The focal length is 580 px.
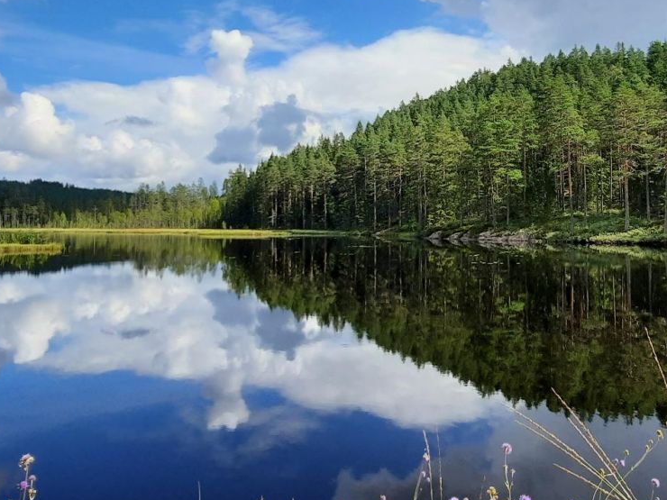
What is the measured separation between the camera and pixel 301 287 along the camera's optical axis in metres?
29.8

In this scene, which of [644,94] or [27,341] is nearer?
[27,341]

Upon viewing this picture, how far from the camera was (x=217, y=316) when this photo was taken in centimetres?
2198

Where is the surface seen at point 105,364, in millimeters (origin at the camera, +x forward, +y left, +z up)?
(15341, 5655, -2813)

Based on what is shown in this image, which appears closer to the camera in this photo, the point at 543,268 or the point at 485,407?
the point at 485,407

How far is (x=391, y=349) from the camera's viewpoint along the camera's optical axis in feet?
52.9

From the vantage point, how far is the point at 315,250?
61.3m

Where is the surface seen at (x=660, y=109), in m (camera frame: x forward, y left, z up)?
(58.03, -34.66, 14.83)

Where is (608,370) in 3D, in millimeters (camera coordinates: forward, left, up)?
(12467, -5978, -2601)

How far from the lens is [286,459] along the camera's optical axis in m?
9.11

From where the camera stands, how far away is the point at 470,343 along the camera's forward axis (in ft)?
52.0

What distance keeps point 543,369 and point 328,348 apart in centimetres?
606

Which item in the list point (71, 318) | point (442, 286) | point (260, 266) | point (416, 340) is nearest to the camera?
point (416, 340)

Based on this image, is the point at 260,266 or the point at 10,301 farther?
the point at 260,266

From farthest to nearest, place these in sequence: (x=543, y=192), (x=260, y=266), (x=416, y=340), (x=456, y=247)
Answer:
(x=543, y=192) > (x=456, y=247) > (x=260, y=266) > (x=416, y=340)

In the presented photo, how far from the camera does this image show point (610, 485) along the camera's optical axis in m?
7.13

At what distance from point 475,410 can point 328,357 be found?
213 inches

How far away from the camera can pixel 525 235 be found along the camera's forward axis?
67.0 m

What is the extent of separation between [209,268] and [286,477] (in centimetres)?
3542

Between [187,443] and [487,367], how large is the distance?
6919 mm

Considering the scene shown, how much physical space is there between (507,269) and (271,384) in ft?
80.7

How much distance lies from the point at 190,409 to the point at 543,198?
73321 mm

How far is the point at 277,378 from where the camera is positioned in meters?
13.7
